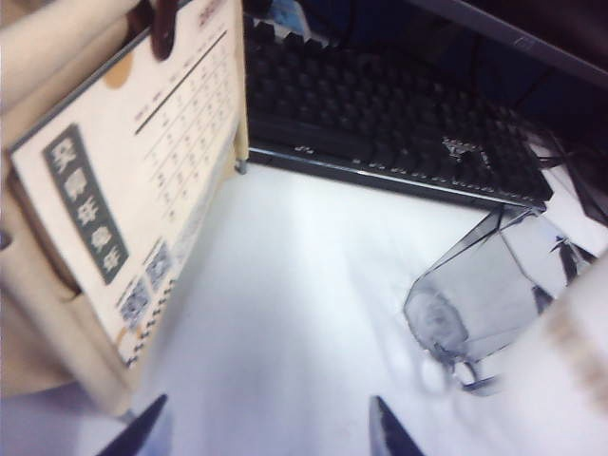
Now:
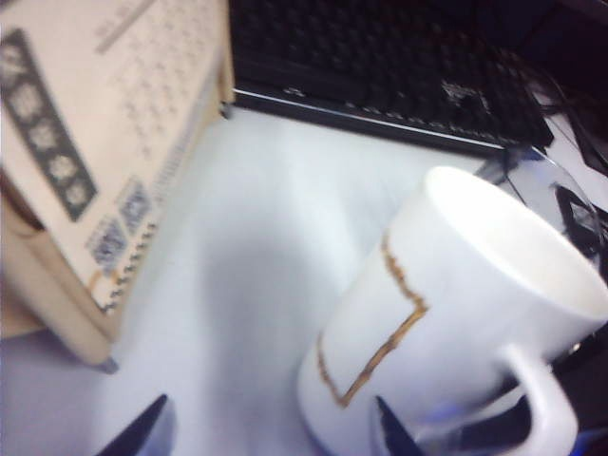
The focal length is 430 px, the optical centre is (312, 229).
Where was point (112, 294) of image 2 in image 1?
[135, 349]
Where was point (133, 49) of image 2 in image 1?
[165, 128]
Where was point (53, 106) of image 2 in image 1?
[96, 185]
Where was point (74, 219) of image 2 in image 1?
[108, 282]
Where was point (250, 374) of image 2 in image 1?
[260, 427]
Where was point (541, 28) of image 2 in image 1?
[538, 85]
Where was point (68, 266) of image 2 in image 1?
[99, 325]
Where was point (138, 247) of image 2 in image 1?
[160, 302]
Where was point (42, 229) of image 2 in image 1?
[80, 293]
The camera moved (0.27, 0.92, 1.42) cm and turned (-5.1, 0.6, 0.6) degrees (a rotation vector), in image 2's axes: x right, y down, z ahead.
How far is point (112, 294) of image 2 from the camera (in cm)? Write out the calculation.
Same point in image 1: (135, 349)
Lens distortion: small
With the camera's turn undone = (135, 349) rotated by (5.1, -0.6, -0.6) degrees = (134, 311)
Parallax in x = 134 - 112 = 22 px
Pixels from centre = 134 - 312 = -178 px
Depth = (focal length * move right - pixels from centre * move ahead) / parallax = (430 * 0.27 - (-178) * 1.42) / 22 = (116.1 - (-252.76)) / 22 = 368.86 / 22 = 16.8 cm
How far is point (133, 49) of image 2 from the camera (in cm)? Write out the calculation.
Same point in image 1: (165, 128)
Lens distortion: small
With the camera's turn undone = (165, 128) rotated by (5.1, -0.6, -0.6) degrees = (155, 88)
Parallax in y = 88 - 49 = 39 px
Pixels from centre = 88 - 229 = -141 px
Depth = (focal length * move down - pixels from centre * move ahead) / parallax = (430 * 0.92 - (-141) * 1.42) / 39 = (395.6 - (-200.22)) / 39 = 595.82 / 39 = 15.3 cm
